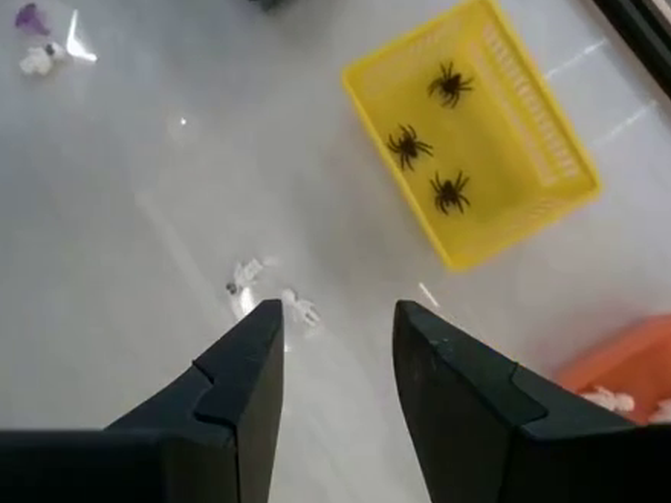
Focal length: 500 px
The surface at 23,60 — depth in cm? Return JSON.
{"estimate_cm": 37.6}
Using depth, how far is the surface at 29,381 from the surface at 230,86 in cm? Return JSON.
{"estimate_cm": 27.9}
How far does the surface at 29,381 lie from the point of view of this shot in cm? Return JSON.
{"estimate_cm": 37.6}
